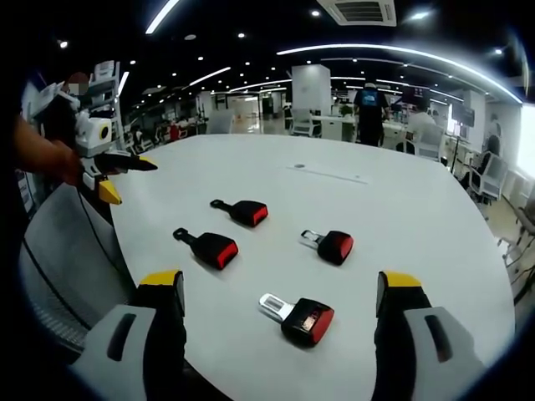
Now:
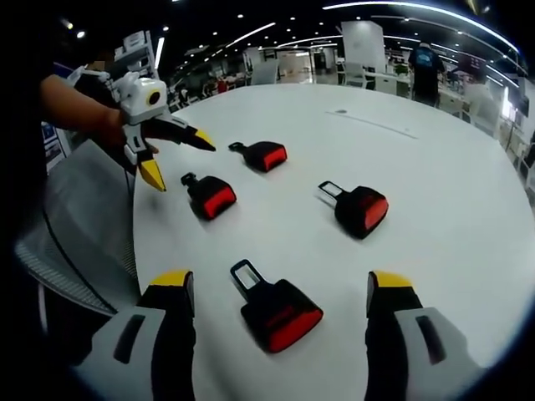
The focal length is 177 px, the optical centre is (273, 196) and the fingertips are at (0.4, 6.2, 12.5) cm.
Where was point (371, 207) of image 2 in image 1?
[343, 244]
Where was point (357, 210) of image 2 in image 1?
[334, 248]
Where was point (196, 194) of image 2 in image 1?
[201, 249]
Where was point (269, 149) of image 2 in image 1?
[256, 208]
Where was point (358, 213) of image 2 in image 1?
[335, 250]
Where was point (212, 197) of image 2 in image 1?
[222, 251]
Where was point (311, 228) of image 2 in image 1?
[302, 266]
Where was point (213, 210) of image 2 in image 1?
[223, 262]
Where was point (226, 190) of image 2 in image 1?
[232, 245]
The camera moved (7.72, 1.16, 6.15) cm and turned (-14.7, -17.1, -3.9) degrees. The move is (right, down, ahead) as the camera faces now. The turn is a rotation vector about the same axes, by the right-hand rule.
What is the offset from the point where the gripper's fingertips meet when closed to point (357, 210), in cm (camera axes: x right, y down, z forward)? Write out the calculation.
In image 1: (334, 248)
Lens distortion: small
With the camera's turn undone = (334, 248) rotated by (14.7, 17.1, 3.9) degrees = (394, 212)
Disparity in x = 394 − 357 = 37 px
Pixels from centre = 394 − 273 = 121 px
Depth = (focal length × move right − pixels from centre × move ahead) / disparity = (177 × 7.72 − 121 × 6.15) / 37 = (1366.44 − 744.15) / 37 = 622.29 / 37 = 16.8 cm
Right of the camera ≈ 8.7 cm
Down from the camera ≈ 1.4 cm
Offset = (right, down, depth) − fingertips = (8.7, 1.4, 16.8) − (0.4, 6.2, 12.5) = (8.3, -4.8, 4.3) cm
Between the fingers? no
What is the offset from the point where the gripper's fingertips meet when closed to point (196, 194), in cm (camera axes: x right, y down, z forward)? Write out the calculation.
In image 1: (201, 249)
Lens distortion: small
With the camera's turn undone = (201, 249) rotated by (14.7, 17.1, 3.9) degrees = (258, 197)
Disparity in x = 258 − 196 = 62 px
Pixels from centre = 258 − 273 = -15 px
Depth = (focal length × move right − pixels from centre × move ahead) / disparity = (177 × 7.72 − (-15) × 6.15) / 62 = (1366.44 − (-92.25)) / 62 = 1458.69 / 62 = 23.5 cm
Right of the camera ≈ -11.0 cm
Down from the camera ≈ -0.3 cm
Offset = (right, down, depth) − fingertips = (-11.0, -0.3, 23.5) − (0.4, 6.2, 12.5) = (-11.4, -6.5, 11.0) cm
Between the fingers? no
